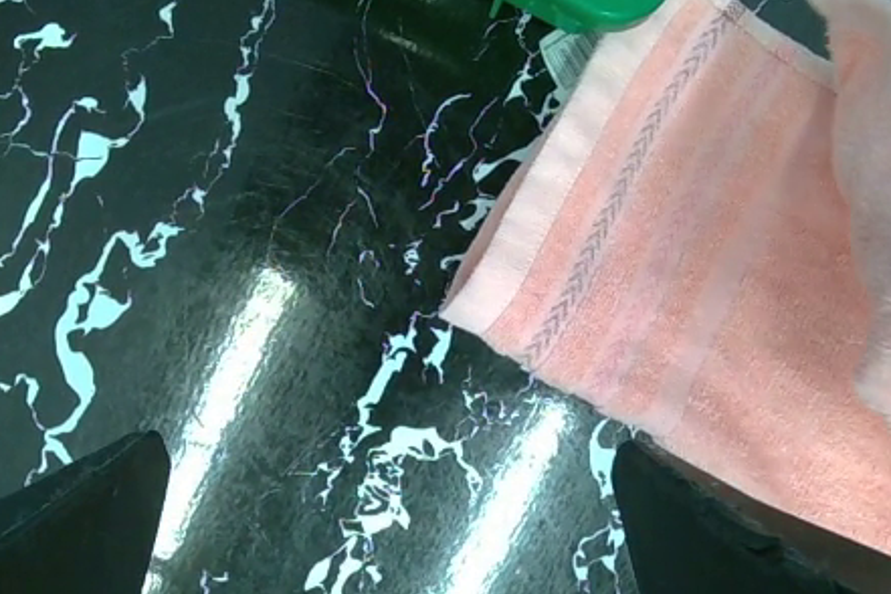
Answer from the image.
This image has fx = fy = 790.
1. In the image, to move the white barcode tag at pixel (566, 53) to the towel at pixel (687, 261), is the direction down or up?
Down
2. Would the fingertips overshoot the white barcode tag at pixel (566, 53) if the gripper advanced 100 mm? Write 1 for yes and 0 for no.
0
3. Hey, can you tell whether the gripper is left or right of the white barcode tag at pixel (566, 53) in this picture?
Left
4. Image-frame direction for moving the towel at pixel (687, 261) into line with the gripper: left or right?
Left
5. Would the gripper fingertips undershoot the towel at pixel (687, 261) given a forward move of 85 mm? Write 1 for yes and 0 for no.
1
